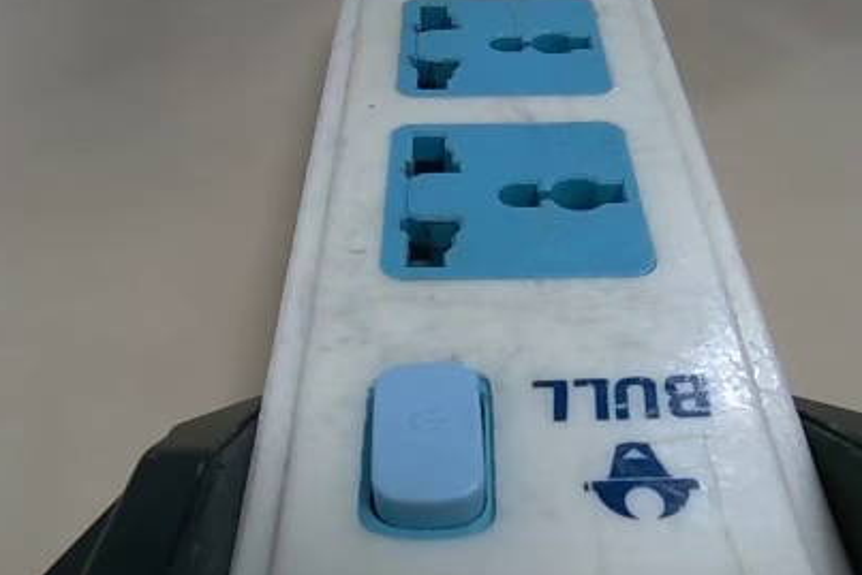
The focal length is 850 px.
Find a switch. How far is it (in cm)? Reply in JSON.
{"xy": [426, 473], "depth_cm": 7.5}
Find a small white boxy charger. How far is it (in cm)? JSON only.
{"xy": [535, 526], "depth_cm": 7.5}
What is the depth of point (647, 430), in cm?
8.1
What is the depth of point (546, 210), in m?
0.10
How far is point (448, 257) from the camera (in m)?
0.10
